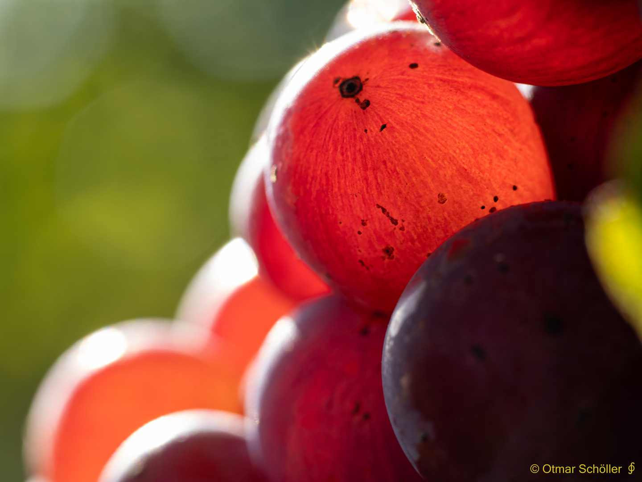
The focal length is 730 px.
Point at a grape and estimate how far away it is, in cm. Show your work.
Pixel: (394, 155)
Endpoints: (281, 225), (512, 86)
Size in pixels = sqrt((512 - 281)^2 + (225 - 86)^2) = 270 px
Physical size ≈ 1.7 cm
Distance from the camera = focal length * physical size / size in pixels = 730 * 1.7 / 270 = 4.6 cm
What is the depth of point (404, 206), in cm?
4.5
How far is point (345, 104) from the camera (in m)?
0.05
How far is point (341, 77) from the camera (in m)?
0.05
